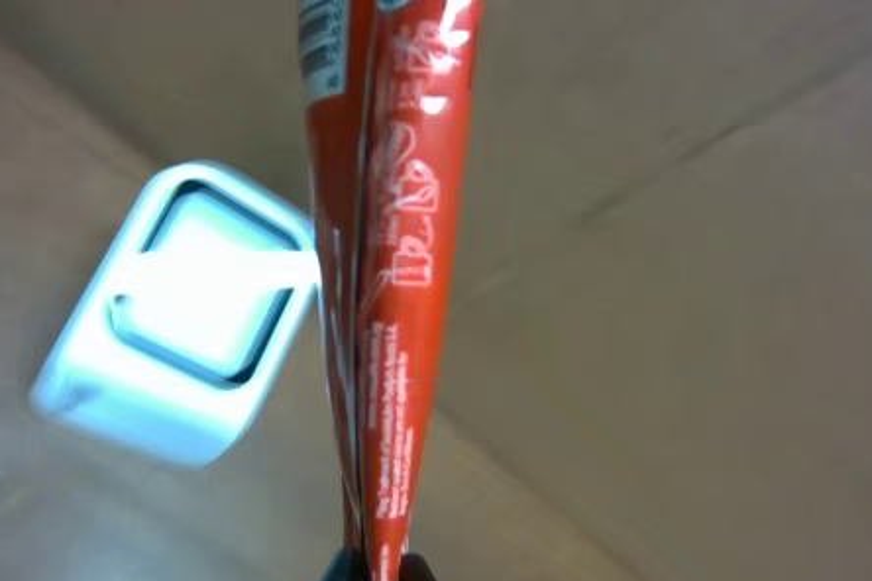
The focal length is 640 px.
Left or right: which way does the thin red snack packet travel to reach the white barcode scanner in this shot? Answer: left
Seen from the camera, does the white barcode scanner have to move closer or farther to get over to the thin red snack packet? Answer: closer
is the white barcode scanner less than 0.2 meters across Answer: yep
